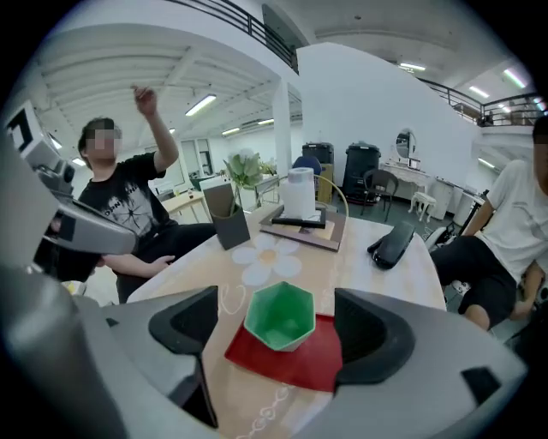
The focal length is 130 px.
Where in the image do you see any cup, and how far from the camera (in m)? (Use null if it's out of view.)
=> (281, 316), 0.15 m
